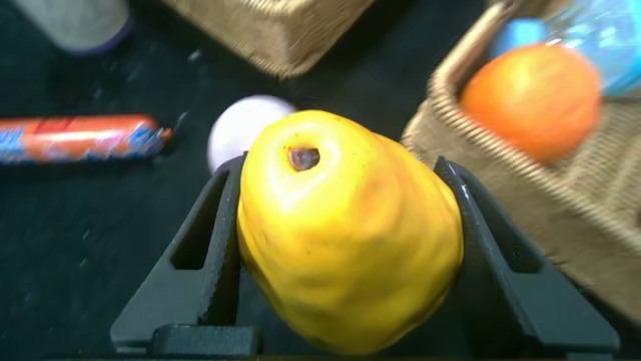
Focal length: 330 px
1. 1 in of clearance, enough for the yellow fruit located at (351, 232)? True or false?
False
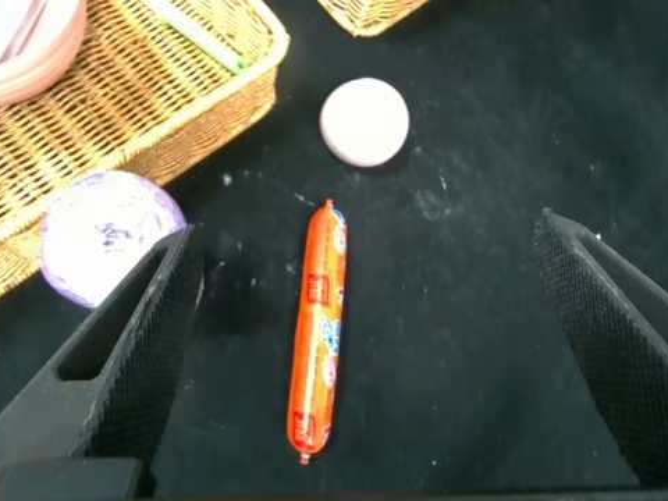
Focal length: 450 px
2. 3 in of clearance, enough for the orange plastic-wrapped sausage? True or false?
True
